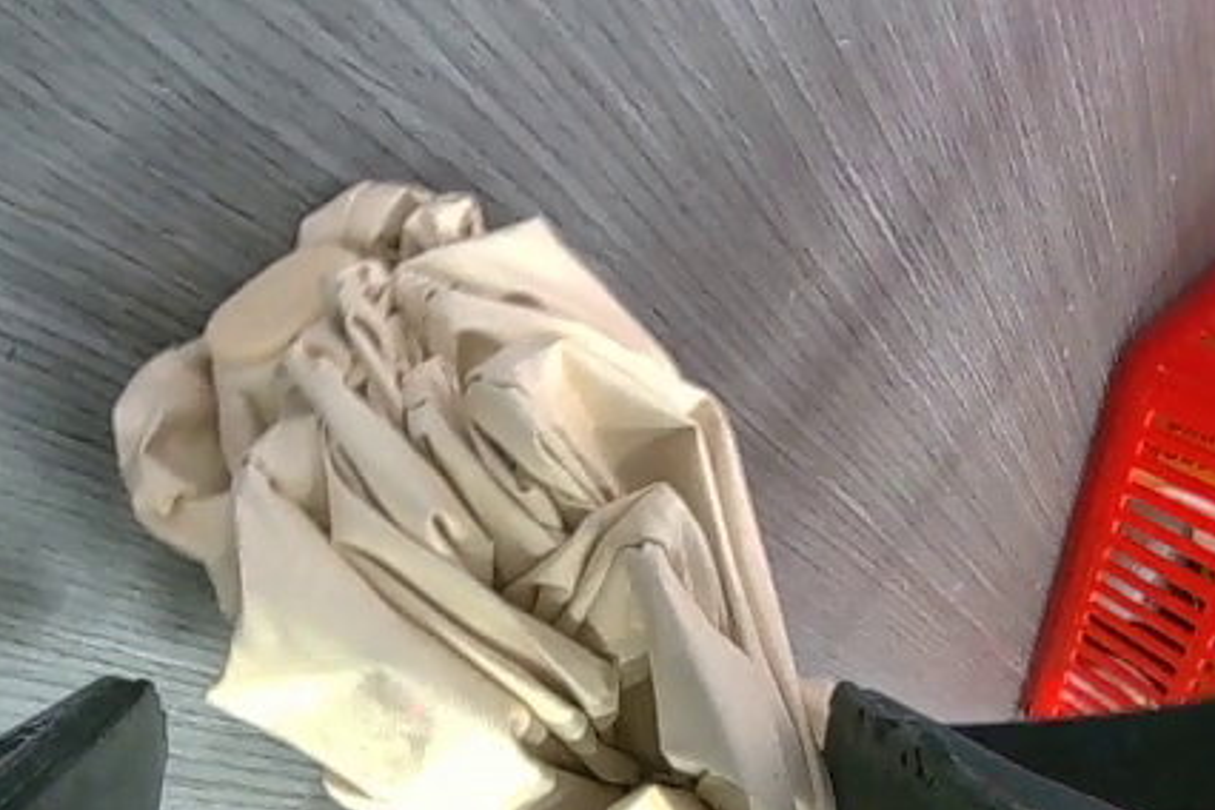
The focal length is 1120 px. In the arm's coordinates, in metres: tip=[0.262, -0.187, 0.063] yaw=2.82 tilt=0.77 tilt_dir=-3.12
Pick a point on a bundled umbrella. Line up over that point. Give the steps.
Bundled umbrella: at (463, 509)
Spot straight below the gripper: (277, 543)
Gap right in the picture ≈ -0.002 m
Gap up in the picture ≈ 0.030 m
Picture right, in the arm's axes = (cos(yaw), sin(yaw)) = (cos(2.82), sin(2.82)) = (-0.949, 0.316)
Picture up, in the arm's axes = (-sin(yaw), cos(yaw)) = (-0.316, -0.949)
Move = gap right × picture right + gap up × picture up = -0.002 × (-0.949, 0.316) + 0.030 × (-0.316, -0.949) = (-0.008, -0.029) m
Target = tip + move = (0.262, -0.187) + (-0.008, -0.029) = (0.254, -0.216) m
Distance to move = √((-0.008)² + (-0.029)²) = 0.030 m
Lined up before moving (within 0.02 m)? 0.030 ≥ 0.02, so no
